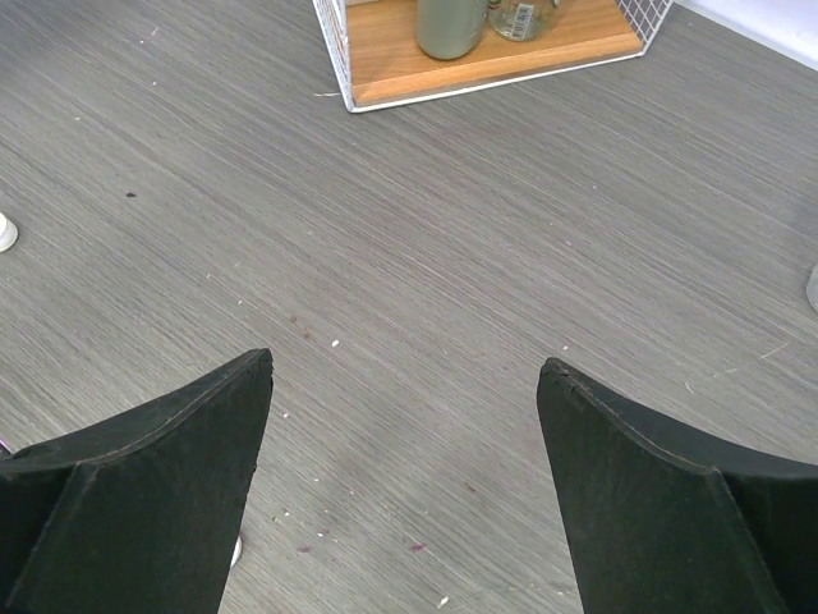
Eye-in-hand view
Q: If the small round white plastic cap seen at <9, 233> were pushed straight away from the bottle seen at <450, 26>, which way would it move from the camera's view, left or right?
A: left
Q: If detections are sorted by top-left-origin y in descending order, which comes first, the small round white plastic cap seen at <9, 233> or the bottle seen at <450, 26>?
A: the small round white plastic cap
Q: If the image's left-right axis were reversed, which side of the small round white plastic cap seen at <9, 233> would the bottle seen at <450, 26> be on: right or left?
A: left
